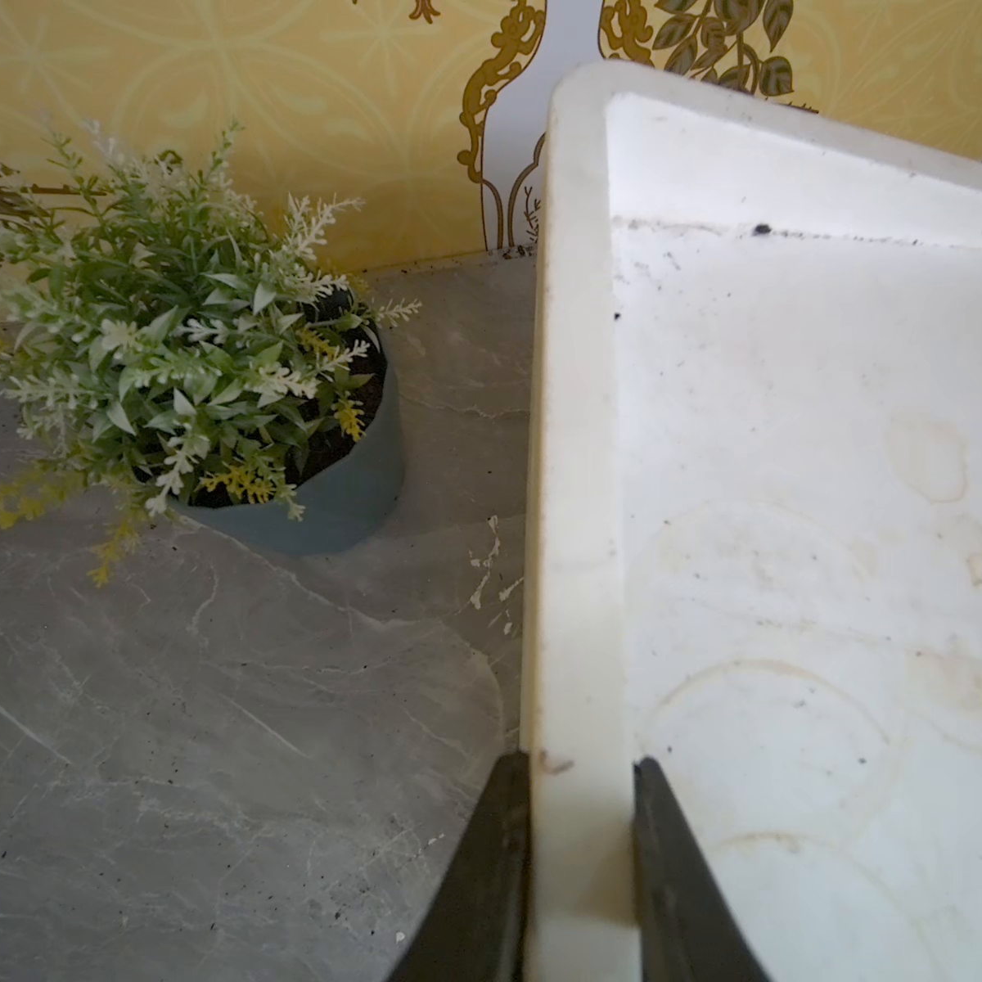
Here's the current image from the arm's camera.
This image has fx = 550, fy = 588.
planar TCP move to the potted plant at pixel (186, 365) (cm): left 13, up 4
end effector to the potted plant at pixel (186, 365) axial (cm): 12
